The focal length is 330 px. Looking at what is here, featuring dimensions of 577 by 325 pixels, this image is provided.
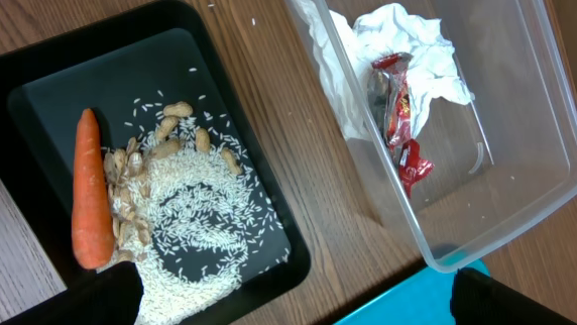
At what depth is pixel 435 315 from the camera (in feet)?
1.234

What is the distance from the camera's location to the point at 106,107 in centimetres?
29.5

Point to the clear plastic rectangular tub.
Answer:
(539,133)

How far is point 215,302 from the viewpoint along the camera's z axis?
1.053 ft

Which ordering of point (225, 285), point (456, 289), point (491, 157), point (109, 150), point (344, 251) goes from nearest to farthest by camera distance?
point (456, 289) < point (109, 150) < point (225, 285) < point (344, 251) < point (491, 157)

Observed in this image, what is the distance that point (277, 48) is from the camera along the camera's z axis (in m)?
0.328

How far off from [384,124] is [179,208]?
0.679ft

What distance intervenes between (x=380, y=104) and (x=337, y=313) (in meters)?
0.227

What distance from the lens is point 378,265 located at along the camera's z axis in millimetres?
362

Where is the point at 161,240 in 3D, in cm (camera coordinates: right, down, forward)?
(-11.8, 7.3, 30.9)

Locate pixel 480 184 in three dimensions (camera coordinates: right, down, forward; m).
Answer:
(0.231, 0.026, 0.385)

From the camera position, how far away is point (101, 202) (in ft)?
0.919

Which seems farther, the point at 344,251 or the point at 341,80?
the point at 344,251

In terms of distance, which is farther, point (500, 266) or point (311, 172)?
point (500, 266)

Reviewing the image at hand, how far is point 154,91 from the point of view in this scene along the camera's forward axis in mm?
303

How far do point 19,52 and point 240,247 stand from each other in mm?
239

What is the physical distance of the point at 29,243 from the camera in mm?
290

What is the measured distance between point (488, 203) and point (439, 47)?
7.79 inches
